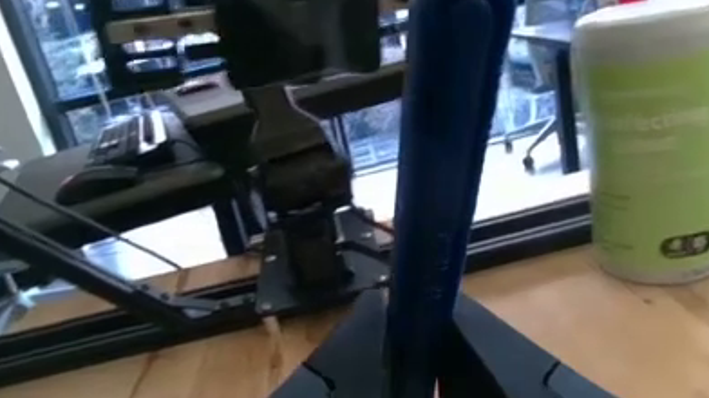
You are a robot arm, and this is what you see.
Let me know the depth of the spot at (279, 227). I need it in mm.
541 mm

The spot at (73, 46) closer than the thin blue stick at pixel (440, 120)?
no

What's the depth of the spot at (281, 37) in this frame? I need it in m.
0.246 m

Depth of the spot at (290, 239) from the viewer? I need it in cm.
54.1 cm

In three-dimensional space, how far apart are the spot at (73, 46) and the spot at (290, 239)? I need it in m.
3.177 m

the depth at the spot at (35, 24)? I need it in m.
3.156 m

